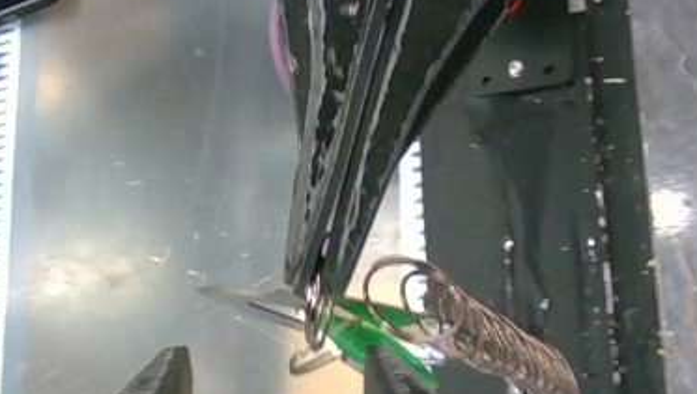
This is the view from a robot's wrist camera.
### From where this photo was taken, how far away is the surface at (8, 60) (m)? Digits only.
0.705

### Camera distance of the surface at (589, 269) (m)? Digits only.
0.507

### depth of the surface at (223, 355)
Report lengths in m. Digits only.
0.567

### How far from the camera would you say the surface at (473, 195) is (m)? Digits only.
0.540

